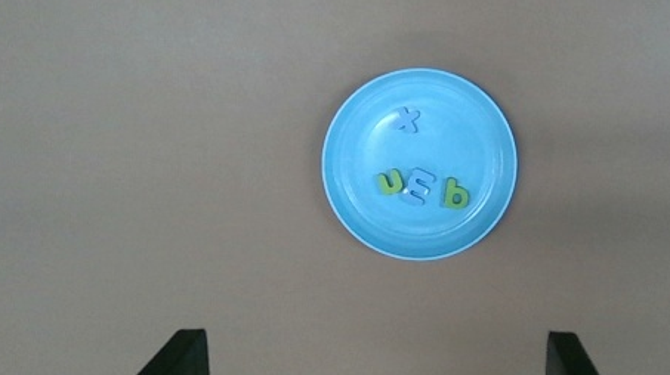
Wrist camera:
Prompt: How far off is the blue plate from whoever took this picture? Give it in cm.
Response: 60.6cm

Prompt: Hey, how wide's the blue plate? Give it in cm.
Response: 19.9cm

